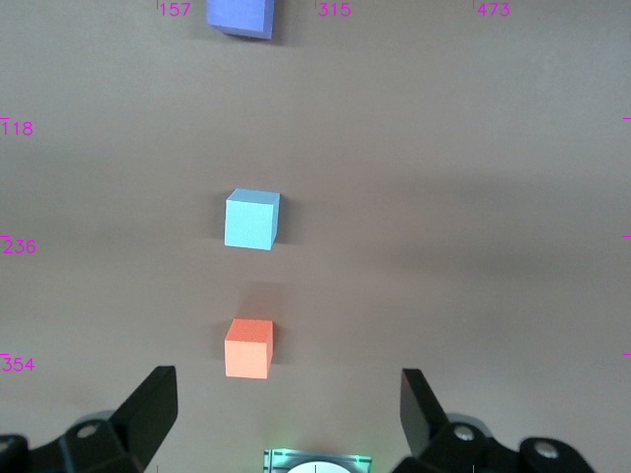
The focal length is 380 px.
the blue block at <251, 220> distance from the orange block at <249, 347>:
192 mm
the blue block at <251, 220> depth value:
467 mm
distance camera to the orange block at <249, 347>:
540 mm
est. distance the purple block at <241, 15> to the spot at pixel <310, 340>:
450 mm
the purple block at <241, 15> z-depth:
393 mm
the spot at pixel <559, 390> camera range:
626 mm
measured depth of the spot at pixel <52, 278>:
574 mm
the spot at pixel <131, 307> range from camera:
589 mm
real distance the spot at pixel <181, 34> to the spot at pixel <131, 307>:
396 mm
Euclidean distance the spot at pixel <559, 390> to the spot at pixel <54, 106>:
863 mm
